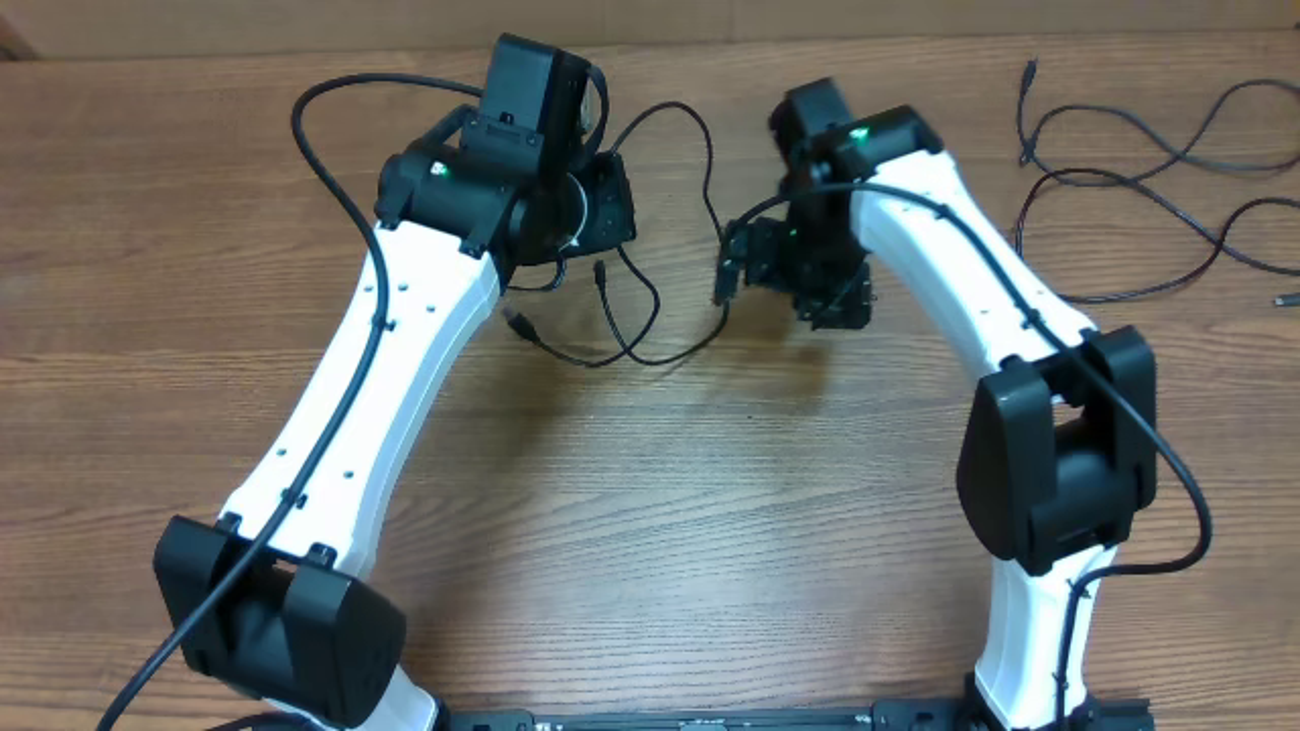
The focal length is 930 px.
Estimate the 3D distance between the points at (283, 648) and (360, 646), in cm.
4.4
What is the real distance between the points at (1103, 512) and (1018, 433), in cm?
8.6
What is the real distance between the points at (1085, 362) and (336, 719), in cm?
43.5
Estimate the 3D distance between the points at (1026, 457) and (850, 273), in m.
0.34
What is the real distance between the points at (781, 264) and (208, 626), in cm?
51.2
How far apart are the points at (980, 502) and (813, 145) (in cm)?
26.7
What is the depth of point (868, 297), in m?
0.82
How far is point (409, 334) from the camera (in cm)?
46.0
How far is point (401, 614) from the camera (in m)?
0.48
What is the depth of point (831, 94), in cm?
70.4
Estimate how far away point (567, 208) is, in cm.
61.2
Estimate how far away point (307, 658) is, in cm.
42.2
